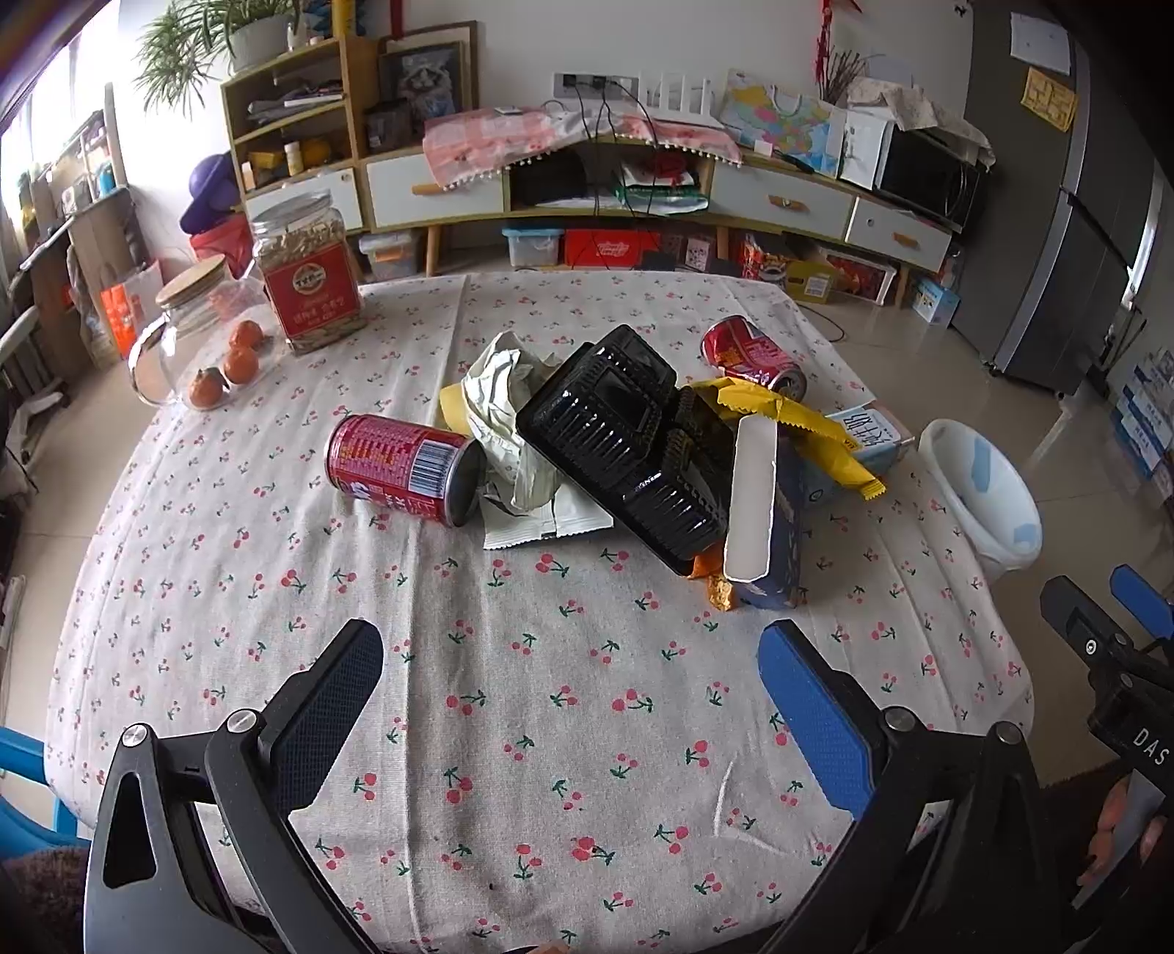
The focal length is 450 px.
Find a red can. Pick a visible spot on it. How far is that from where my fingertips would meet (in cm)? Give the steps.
Where the fingertips would meet: at (572, 612), depth ≈ 13.1 cm
Red can: at (413, 468), depth ≈ 22.2 cm
Ahead = object depth - fingertip depth = 22.2 - 13.1 = 9.1 cm
Right of the fingertips ≈ -8.2 cm
Down from the fingertips ≈ -4.9 cm
Distance = √(ahead² + right² + down²) = √(9.1² + (-8.2)² + (-4.9)²) = 13.2 cm
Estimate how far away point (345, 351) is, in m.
0.37
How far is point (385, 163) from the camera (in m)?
0.85
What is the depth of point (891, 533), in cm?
25.8
